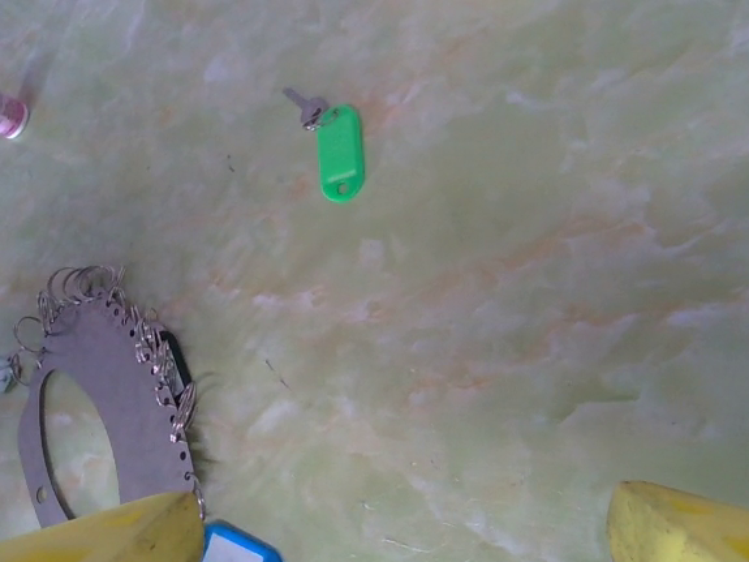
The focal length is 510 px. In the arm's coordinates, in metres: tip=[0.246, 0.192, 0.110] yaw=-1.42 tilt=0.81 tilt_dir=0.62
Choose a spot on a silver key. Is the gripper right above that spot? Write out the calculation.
Silver key: pixel (314, 107)
Where the gripper would land: (523, 480)
Offset right in the image ~ -0.086 m
Offset up in the image ~ 0.177 m
Image right, in the arm's axes = (cos(yaw), sin(yaw)) = (cos(-1.42), sin(-1.42)) = (0.150, -0.989)
Image up, in the arm's axes = (-sin(yaw), cos(yaw)) = (0.989, 0.150)
Move = offset right * image right + offset up * image up = -0.086 * (0.150, -0.989) + 0.177 * (0.989, 0.150) = (0.162, 0.112) m
New position = tip + move = (0.246, 0.192) + (0.162, 0.112) = (0.408, 0.304) m
Distance to move = sqrt(0.162**2 + 0.112**2) = 0.197 m
Lined up (within 0.02 m)? 0.197 >= 0.02, so no
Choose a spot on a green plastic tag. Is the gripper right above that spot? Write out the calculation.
Green plastic tag: pixel (340, 129)
Where the gripper would land: (523, 480)
Offset right in the image ~ -0.069 m
Offset up in the image ~ 0.157 m
Image right, in the arm's axes = (cos(yaw), sin(yaw)) = (cos(-1.42), sin(-1.42)) = (0.150, -0.989)
Image up, in the arm's axes = (-sin(yaw), cos(yaw)) = (0.989, 0.150)
Move = offset right * image right + offset up * image up = -0.069 * (0.150, -0.989) + 0.157 * (0.989, 0.150) = (0.145, 0.092) m
New position = tip + move = (0.246, 0.192) + (0.145, 0.092) = (0.391, 0.284) m
Distance to move = sqrt(0.145**2 + 0.092**2) = 0.172 m
Lined up (within 0.02 m)? 0.172 >= 0.02, so no
